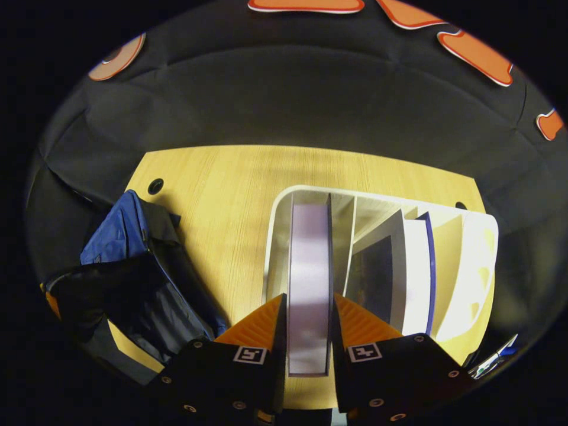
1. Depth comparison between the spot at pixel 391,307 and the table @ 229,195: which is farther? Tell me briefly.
Farther: the table @ 229,195
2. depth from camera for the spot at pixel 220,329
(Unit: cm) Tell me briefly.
Roughly 26.7 cm.
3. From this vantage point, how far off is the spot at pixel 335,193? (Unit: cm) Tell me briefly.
Looks like 19.3 cm.
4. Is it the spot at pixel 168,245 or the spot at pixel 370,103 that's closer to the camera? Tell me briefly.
The spot at pixel 370,103 is the nearer one.
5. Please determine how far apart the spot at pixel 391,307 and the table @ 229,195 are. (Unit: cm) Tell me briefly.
Close to 37.8 cm.
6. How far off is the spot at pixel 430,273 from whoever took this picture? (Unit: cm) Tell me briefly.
Estimated at 10.4 cm.
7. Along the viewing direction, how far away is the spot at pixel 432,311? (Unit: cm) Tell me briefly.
Estimated at 8.9 cm.
